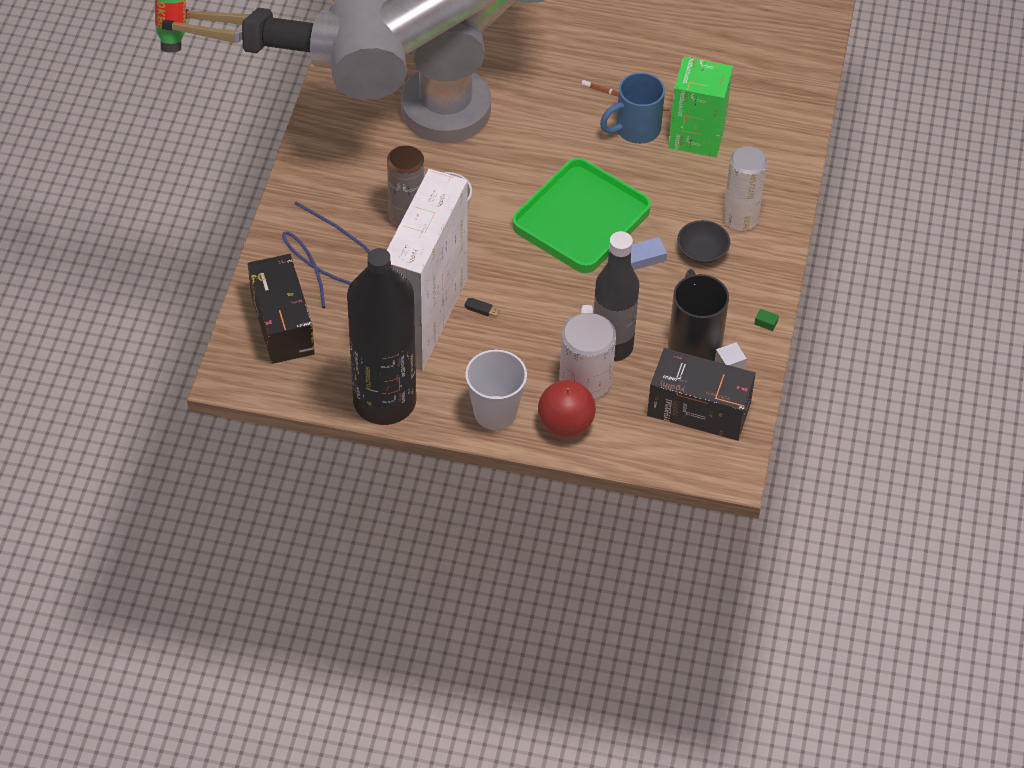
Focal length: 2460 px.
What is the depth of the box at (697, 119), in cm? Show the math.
Actual size ≈ 14.5 cm
Edges: (691, 152), (708, 61)
Size in the image = √((708 − 691)² + (152 − 61)²) = 93 px
Depth = focal length × actual size ÷ size in the image = 2460 × 14.5 ÷ 93 = 383.5 cm
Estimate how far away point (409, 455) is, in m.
4.217
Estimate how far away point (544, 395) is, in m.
3.342
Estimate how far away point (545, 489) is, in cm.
418.0
